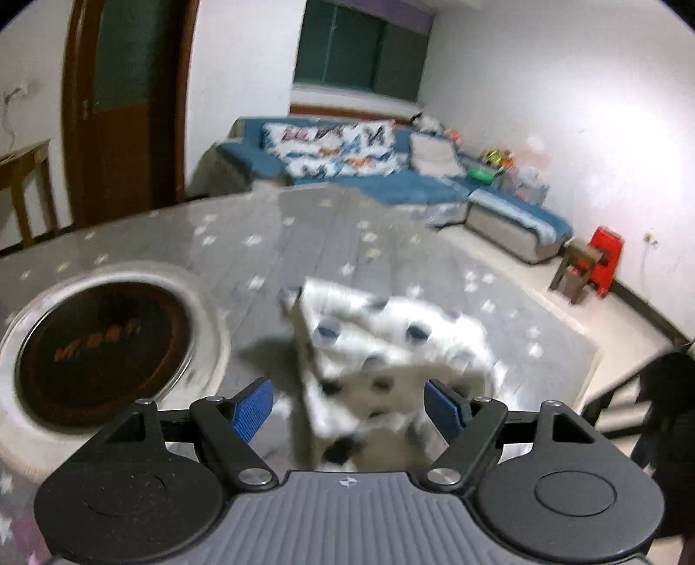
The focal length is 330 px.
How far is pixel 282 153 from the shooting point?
6.266 feet

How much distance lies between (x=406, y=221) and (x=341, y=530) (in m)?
0.644

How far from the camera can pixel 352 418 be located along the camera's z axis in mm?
238

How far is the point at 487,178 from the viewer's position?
261.6 cm

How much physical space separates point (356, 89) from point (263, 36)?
1504 mm

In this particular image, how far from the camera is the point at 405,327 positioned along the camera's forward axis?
288 millimetres

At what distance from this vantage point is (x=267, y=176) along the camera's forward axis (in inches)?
55.06

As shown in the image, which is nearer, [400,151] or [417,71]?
[400,151]

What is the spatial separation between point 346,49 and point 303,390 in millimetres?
3453

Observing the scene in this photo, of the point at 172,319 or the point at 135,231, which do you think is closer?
the point at 172,319

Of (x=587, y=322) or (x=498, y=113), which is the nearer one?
(x=587, y=322)

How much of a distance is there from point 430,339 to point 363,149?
2344 mm

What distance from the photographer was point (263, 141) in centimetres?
190.6

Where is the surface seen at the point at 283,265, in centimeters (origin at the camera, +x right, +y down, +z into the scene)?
(-9.1, -5.3, 43.2)

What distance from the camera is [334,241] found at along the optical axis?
0.514m

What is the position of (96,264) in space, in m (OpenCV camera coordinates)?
(-0.373, -0.058, 0.362)

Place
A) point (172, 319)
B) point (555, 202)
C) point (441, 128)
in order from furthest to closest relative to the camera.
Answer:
point (441, 128) → point (555, 202) → point (172, 319)

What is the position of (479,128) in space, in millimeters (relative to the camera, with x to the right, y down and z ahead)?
(1330, -1819, 2796)

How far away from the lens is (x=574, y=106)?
1.929 metres

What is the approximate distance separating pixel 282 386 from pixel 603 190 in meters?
3.009

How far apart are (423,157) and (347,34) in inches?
61.56

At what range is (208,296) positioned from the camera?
0.354 m

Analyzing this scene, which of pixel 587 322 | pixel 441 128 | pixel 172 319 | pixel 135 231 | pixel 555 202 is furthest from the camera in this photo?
pixel 441 128
